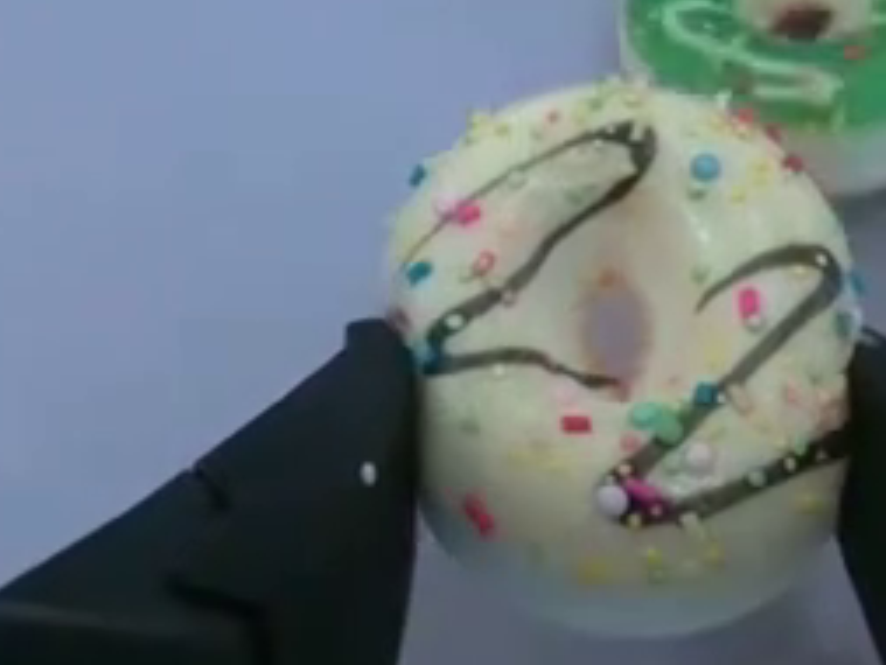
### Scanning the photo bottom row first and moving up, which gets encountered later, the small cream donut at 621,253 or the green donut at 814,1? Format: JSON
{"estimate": "the green donut"}

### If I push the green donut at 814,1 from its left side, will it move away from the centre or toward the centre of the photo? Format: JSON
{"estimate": "away from the centre"}

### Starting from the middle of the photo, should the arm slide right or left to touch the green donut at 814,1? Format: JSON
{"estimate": "right"}

